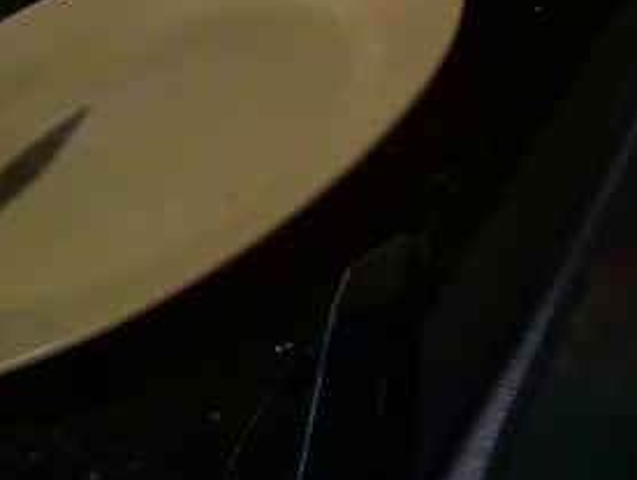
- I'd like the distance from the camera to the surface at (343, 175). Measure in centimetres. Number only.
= 22.2
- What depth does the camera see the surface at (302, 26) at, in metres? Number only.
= 0.308
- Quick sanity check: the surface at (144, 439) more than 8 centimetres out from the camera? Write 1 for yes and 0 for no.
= 1
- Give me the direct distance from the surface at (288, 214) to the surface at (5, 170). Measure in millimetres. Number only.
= 134
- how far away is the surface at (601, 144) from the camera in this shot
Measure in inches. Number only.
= 9.9
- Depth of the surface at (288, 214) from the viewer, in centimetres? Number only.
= 20.8
